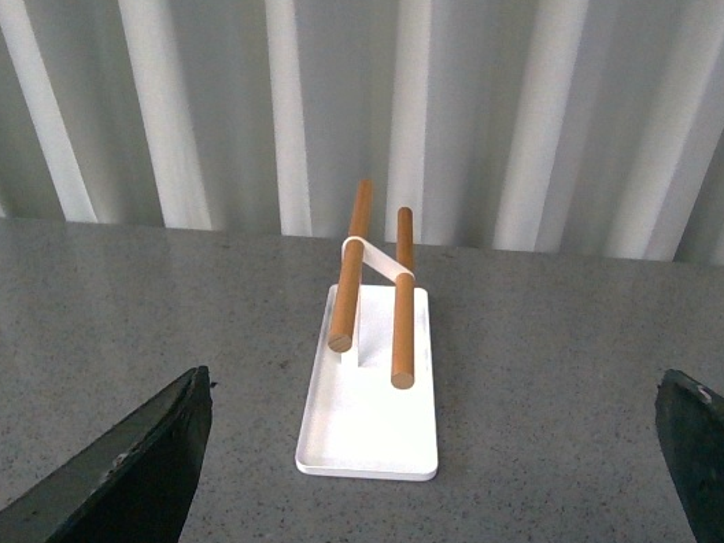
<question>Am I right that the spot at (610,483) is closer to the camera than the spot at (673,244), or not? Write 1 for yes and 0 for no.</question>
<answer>1</answer>
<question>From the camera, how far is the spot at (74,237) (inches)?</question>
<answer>28.5</answer>
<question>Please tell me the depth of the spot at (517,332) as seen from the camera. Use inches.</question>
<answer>22.2</answer>
